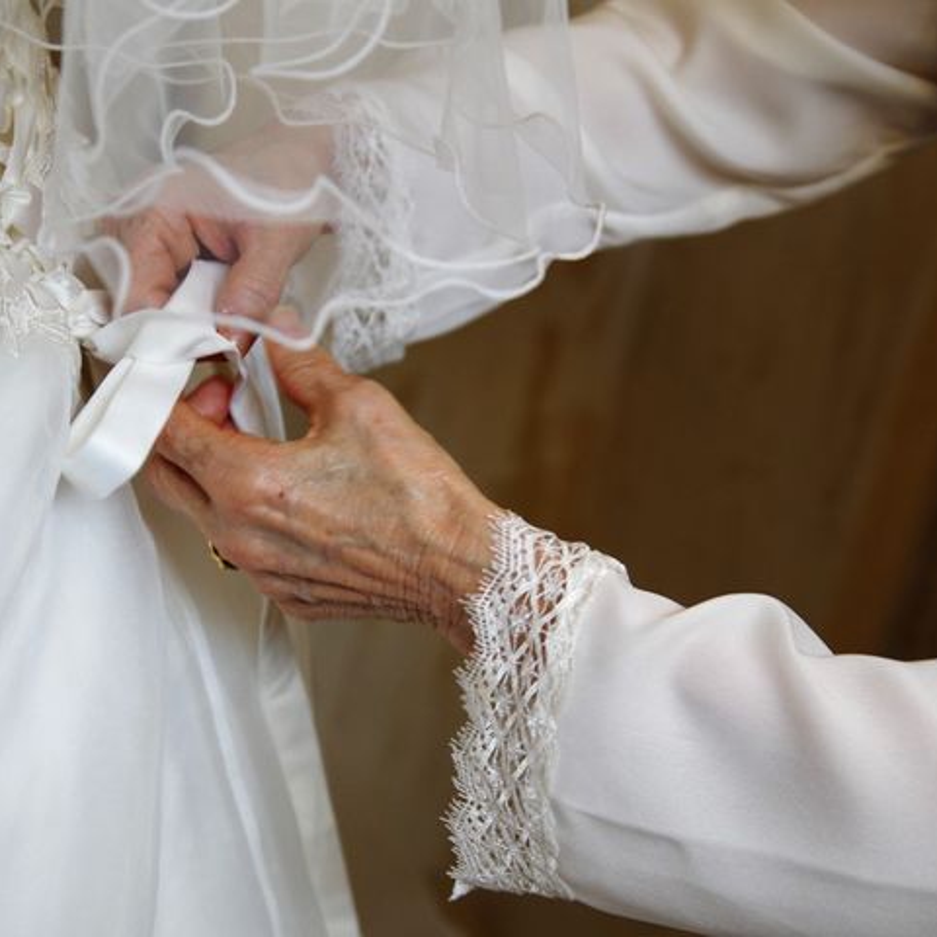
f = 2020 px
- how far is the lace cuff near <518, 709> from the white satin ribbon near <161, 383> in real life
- 6.8 inches
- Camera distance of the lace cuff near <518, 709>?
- 28.6 inches
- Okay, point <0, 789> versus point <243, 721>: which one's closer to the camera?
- point <0, 789>
